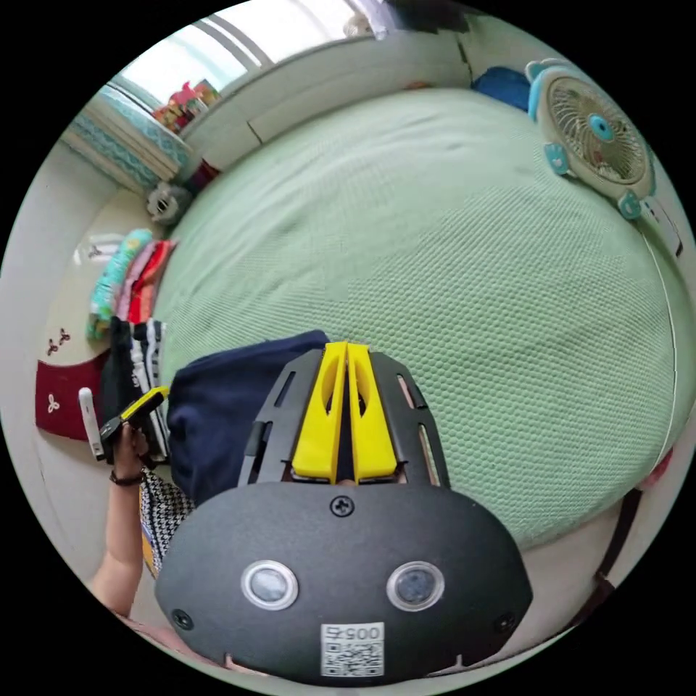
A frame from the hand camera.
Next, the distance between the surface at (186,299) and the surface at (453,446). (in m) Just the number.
0.684
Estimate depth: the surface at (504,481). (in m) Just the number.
0.139
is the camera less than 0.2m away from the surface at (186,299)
no
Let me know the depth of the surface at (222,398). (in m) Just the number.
0.296
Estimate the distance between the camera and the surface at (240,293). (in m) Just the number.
0.351
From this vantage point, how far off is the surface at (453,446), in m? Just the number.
0.168
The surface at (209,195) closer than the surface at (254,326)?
no
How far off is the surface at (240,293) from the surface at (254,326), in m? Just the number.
0.098
